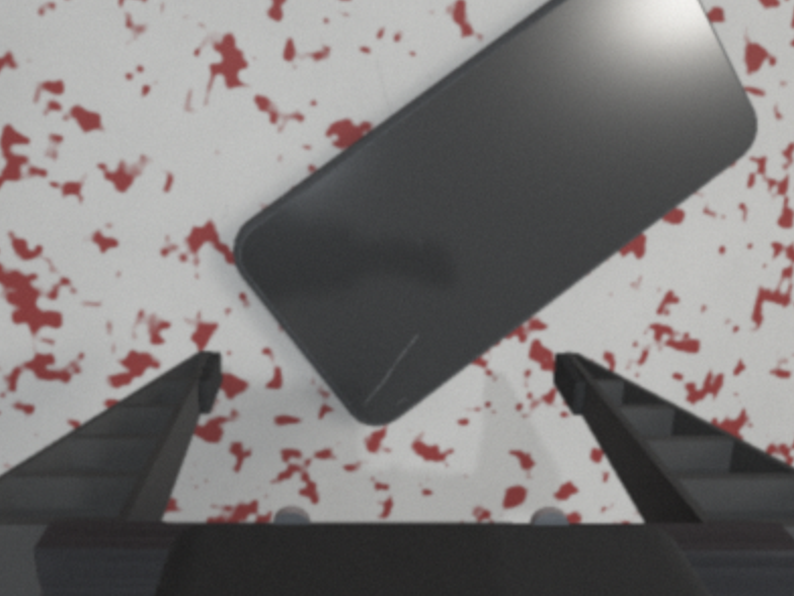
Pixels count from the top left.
end effector lateral offset to the surface at (558,280) = Right: 2 inches.
the phone seen at (501,185) horizontal side vs hand = Right.
vertical aim offset for the surface at (179,230), gripper frame = Up: 1 inch.
required lateral move for the surface at (179,230) = Left.
